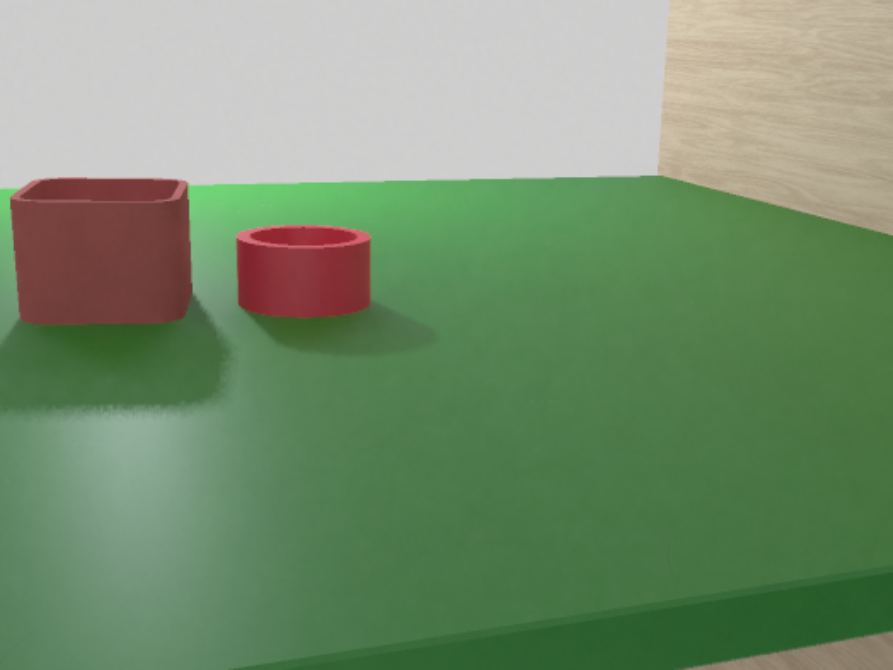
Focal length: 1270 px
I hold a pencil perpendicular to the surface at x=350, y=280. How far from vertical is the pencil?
90 deg
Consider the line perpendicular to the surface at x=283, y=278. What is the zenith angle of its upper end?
90 deg
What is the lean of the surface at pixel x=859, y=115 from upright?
0 deg
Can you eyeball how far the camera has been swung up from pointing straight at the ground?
76 deg
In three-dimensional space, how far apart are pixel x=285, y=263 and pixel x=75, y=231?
13.6 centimetres
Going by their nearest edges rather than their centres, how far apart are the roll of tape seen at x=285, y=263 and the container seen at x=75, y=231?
3.4 centimetres
